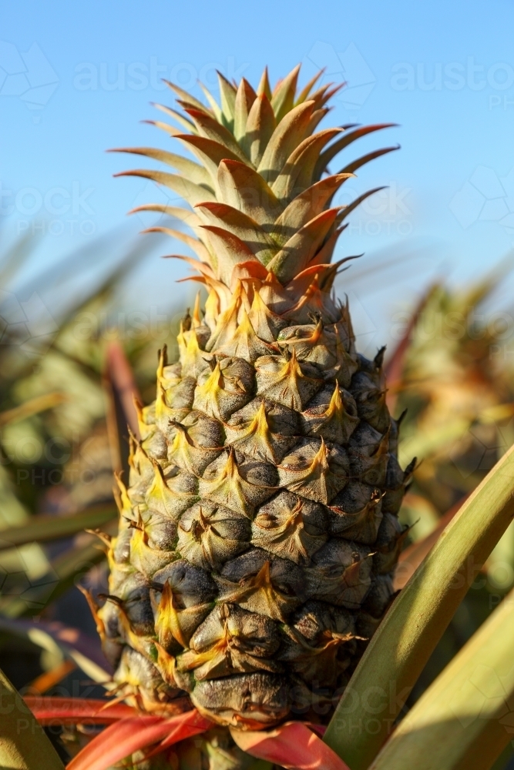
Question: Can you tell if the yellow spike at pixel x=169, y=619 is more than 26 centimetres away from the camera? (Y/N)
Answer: Y

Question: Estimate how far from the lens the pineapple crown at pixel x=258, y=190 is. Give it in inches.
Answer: 16 inches from the camera.

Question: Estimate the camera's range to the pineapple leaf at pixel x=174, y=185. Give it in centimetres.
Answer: 44 centimetres from the camera.

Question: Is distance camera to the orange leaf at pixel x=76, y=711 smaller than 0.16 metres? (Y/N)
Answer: N

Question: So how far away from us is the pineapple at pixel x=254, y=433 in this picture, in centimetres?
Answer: It's about 38 centimetres away.

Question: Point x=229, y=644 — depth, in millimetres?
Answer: Roughly 373 millimetres.

